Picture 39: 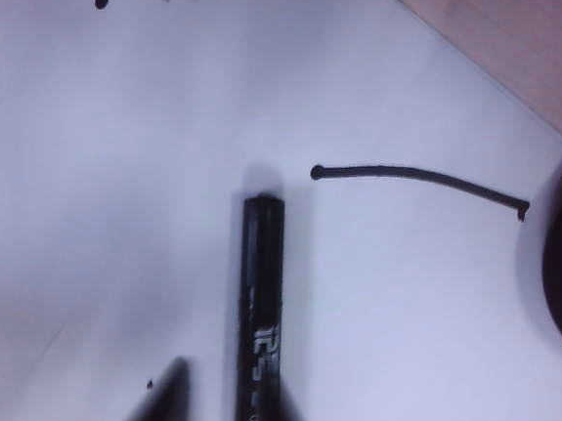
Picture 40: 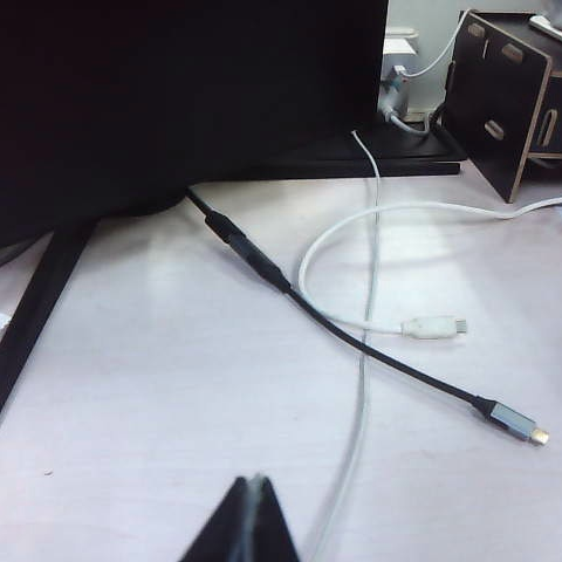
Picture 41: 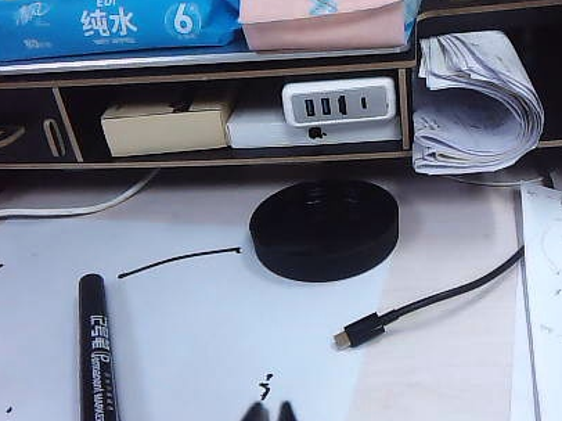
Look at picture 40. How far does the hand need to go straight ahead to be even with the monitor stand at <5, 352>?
roughly 17.0 cm
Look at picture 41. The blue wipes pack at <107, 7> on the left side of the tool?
yep
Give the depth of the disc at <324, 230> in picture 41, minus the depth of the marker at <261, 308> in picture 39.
25.7 cm
